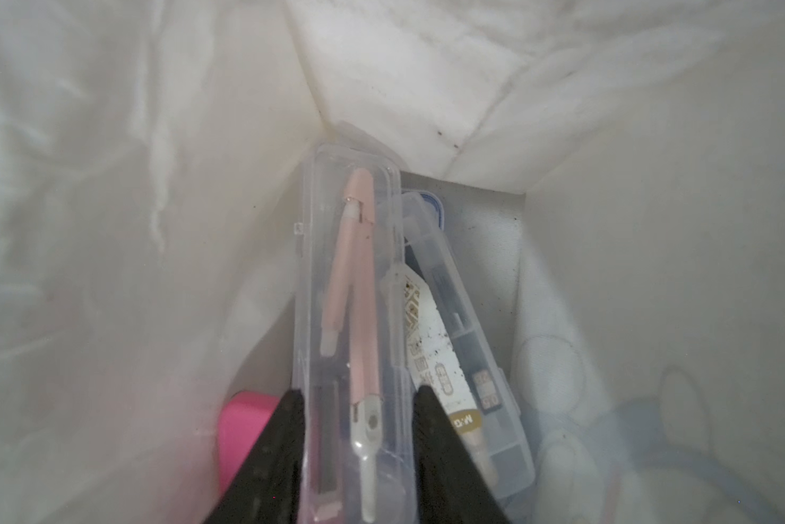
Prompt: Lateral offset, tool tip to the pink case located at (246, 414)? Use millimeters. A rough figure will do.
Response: left: 42 millimeters

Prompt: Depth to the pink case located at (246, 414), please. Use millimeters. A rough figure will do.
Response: 142 millimeters

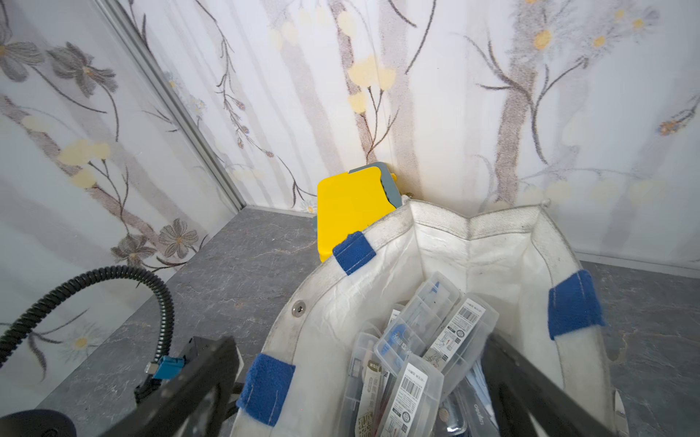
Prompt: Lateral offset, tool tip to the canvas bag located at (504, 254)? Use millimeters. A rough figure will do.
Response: right: 153 millimeters

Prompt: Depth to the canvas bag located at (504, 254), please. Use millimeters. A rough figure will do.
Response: 255 millimeters

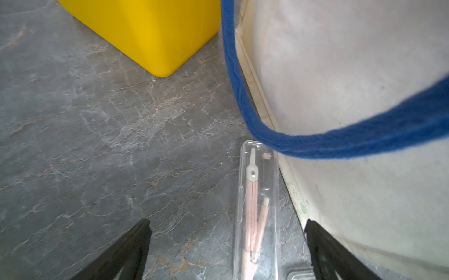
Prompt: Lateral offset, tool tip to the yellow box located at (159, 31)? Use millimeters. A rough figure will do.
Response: left: 72 millimeters

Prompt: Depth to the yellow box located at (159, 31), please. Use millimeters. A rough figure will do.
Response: 164 millimeters

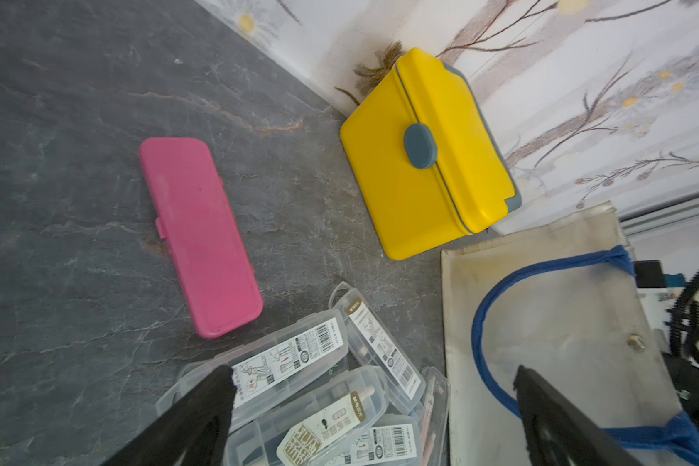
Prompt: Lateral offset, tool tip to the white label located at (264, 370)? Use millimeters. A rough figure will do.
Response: left: 77 millimeters

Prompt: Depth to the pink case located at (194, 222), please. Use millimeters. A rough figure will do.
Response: 219 millimeters

